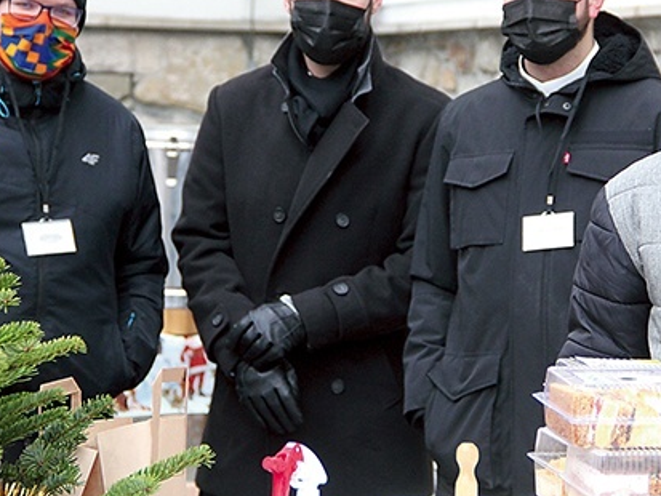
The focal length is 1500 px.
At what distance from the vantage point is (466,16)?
7260 mm

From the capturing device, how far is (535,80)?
3.75m

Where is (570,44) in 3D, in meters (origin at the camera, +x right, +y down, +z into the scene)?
(0.59, -0.50, 3.68)

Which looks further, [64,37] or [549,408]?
[64,37]

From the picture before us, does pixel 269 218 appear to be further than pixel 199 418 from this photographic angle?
No

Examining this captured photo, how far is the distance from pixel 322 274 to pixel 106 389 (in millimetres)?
671

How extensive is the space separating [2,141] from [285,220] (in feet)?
2.65

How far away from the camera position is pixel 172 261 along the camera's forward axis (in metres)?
6.87

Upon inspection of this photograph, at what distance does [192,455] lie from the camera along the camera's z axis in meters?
1.89

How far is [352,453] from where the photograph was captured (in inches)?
163

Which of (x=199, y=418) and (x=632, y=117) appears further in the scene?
(x=199, y=418)

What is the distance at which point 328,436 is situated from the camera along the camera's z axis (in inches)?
162

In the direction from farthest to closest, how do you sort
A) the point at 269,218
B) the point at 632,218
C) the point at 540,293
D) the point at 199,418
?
the point at 199,418, the point at 269,218, the point at 540,293, the point at 632,218

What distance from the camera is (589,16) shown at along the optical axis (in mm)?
3733

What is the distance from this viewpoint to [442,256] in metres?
3.78

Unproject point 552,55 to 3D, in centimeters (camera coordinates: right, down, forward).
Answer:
(55, -48, 368)

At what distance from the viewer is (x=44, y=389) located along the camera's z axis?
2.08m

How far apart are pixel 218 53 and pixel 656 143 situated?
5.16m

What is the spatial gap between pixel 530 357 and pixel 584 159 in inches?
19.4

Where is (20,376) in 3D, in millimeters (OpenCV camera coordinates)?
(-375, 156, 1823)

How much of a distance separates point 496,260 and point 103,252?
107cm

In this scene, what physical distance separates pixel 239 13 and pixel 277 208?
440 cm

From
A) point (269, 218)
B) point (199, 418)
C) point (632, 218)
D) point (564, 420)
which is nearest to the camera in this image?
point (564, 420)
